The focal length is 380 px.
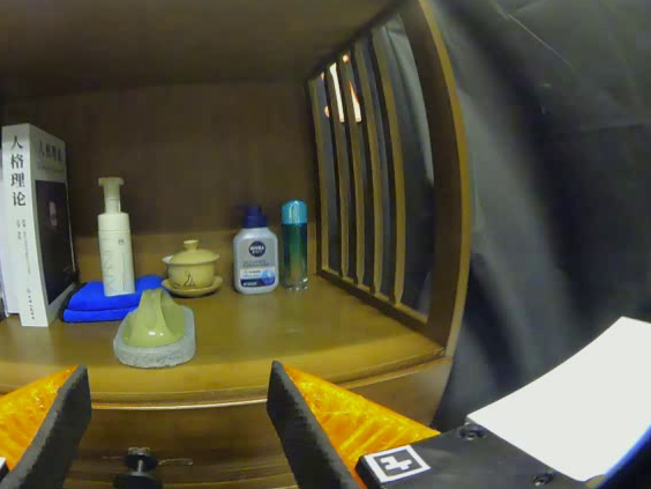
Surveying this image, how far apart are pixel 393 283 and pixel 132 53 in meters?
0.435

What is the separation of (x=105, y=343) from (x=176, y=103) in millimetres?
421

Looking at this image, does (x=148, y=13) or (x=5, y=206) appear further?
(x=5, y=206)

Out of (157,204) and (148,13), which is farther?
(157,204)

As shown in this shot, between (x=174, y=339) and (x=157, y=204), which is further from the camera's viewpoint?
(x=157, y=204)

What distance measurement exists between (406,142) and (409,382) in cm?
91.8

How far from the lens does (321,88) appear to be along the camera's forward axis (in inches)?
21.66

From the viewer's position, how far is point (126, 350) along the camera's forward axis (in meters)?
0.274

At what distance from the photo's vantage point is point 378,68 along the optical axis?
0.384 meters

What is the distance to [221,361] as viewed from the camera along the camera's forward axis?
1.022ft

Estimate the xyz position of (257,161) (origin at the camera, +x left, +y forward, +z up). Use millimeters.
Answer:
(101, 573, 149)

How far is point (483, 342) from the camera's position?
99.1cm

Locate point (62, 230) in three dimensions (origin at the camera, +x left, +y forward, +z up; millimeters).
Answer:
(347, 417, 18)

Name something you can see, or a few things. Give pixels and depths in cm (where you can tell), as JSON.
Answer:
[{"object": "lidded yellow cup", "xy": [191, 267], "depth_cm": 47.1}, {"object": "blue cloth", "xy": [104, 299], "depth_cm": 38.1}, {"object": "drawer", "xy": [197, 444], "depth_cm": 24.2}, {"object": "dark round knob", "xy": [137, 472]}, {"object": "pump bottle", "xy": [114, 242], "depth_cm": 42.2}]

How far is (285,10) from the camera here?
0.314 meters

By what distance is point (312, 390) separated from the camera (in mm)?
131

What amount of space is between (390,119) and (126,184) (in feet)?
1.295

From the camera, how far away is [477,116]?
1012mm
